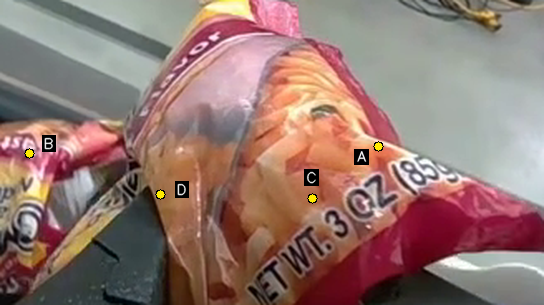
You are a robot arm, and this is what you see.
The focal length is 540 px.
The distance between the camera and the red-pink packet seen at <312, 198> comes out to 3 in.
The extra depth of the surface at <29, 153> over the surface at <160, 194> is 6 in.
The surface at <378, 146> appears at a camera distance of 3 in.
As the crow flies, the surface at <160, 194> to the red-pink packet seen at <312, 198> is 1 in.
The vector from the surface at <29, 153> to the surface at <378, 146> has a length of 8 in.
